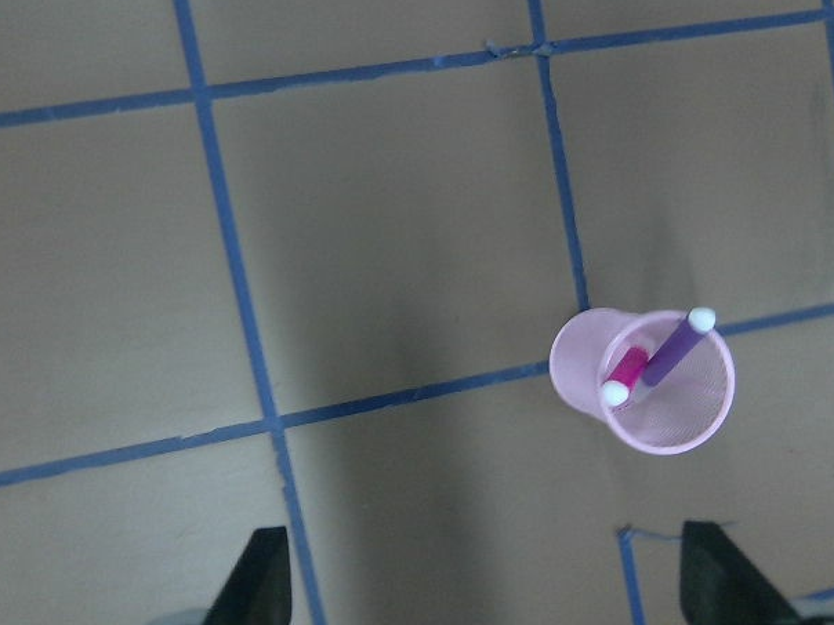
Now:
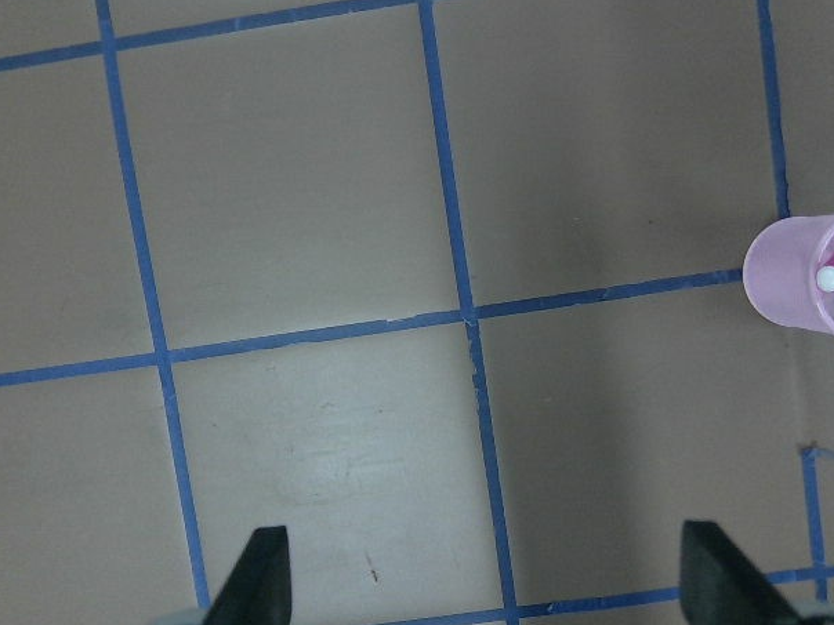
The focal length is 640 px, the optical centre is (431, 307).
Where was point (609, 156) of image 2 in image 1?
[412, 253]
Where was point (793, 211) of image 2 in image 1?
[592, 304]
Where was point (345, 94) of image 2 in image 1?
[120, 193]
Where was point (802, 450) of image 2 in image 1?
[619, 532]
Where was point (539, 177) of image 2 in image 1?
[340, 276]
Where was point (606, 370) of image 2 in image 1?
[421, 471]
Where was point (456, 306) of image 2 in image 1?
[258, 417]
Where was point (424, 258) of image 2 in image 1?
[220, 368]
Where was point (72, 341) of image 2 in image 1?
out of view
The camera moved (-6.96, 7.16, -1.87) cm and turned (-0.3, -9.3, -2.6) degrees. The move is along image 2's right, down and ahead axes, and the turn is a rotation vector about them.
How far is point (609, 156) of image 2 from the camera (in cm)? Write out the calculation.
Same point in image 1: (412, 253)
Lens distortion: small
Without the rotation = (412, 253) rotated by (0.3, 9.3, 2.6) degrees = (519, 251)
Disparity in y = 251 - 156 = 95 px
Pixels from centre = 251 - 307 = -56 px
Depth = (focal length * move down - pixels from centre * move ahead) / disparity = (640 * 7.16 - (-56) * (-1.87)) / 95 = (4582.4 - 104.72) / 95 = 4477.68 / 95 = 47.1 cm
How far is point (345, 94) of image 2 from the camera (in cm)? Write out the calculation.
Same point in image 1: (120, 193)
Lens distortion: small
Without the rotation = (120, 193) rotated by (0.3, 9.3, 2.6) degrees = (245, 186)
Disparity in x = 245 - 345 = -100 px
Pixels from centre = 245 - 431 = -186 px
Depth = (focal length * move right - pixels from centre * move ahead) / disparity = (640 * (-6.96) - (-186) * (-1.87)) / (-100) = (-4454.4 - 347.82) / (-100) = -4802.22 / (-100) = 48.0 cm
